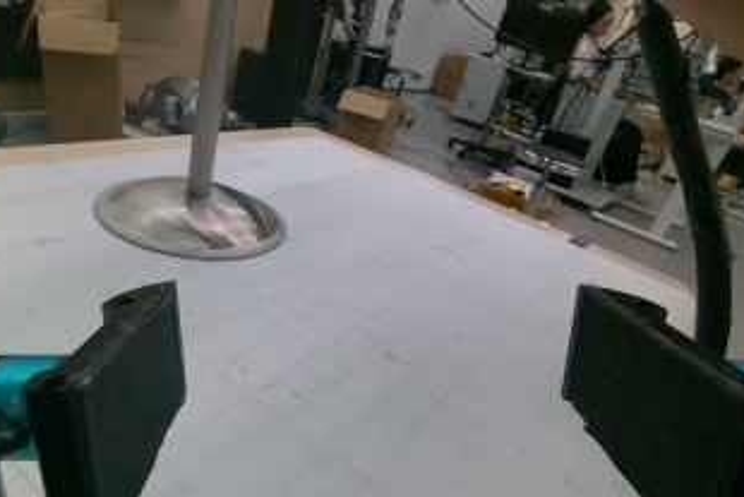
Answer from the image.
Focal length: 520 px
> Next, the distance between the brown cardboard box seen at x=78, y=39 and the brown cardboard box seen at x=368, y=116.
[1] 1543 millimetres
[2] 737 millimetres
1
